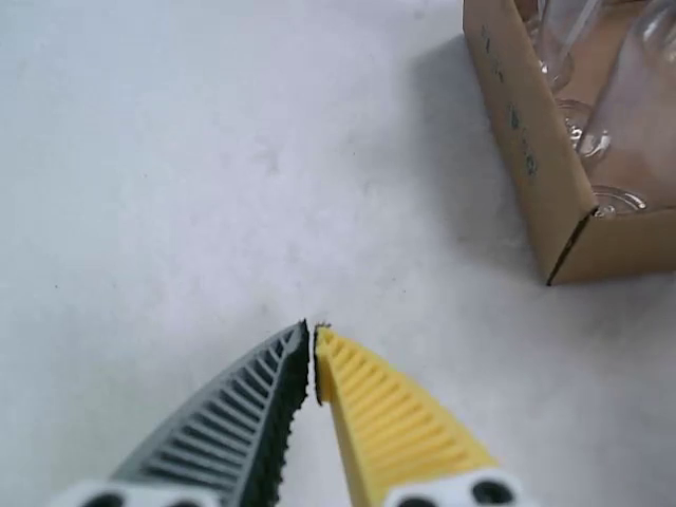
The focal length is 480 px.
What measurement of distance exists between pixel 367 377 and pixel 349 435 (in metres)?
0.019

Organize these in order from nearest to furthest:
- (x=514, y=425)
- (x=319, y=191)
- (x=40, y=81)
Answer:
(x=514, y=425) < (x=319, y=191) < (x=40, y=81)

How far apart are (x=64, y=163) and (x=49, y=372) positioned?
12.9cm

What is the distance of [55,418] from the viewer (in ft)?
0.667

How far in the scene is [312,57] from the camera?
11.30 inches

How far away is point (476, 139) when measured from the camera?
0.235 metres

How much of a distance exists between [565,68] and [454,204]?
0.096 metres

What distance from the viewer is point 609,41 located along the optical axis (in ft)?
0.803

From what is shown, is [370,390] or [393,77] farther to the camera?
[393,77]

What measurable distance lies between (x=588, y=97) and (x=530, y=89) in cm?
7.2

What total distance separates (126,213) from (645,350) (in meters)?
0.243

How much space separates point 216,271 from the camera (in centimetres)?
22.5

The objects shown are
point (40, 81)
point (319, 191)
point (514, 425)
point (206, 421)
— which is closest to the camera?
point (206, 421)

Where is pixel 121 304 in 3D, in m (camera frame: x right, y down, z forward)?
(-0.102, 0.023, 0.225)

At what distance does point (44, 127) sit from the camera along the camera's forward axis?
299 mm

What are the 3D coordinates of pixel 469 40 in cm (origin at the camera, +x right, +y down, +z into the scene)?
(7.3, -12.1, 27.0)

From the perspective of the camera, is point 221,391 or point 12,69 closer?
point 221,391

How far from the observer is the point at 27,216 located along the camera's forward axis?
0.265 metres

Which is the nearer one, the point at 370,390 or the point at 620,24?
the point at 370,390

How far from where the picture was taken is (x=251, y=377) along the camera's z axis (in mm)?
111

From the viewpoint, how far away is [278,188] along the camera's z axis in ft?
0.798

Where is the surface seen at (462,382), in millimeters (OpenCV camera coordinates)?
(46, 48, 178)

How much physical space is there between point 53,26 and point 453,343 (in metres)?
0.367
